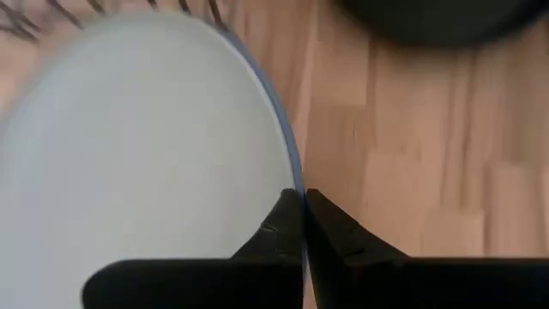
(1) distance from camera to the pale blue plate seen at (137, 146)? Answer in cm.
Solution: ~16.6 centimeters
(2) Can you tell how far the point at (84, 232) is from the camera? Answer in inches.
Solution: ~6.7 inches
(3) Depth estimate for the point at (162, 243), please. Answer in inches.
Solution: ~6.1 inches
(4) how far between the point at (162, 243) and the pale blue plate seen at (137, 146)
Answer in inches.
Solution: ~2.3 inches
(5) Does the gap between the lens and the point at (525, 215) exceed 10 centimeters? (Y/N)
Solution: Y
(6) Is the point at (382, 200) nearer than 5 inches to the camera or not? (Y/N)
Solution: N
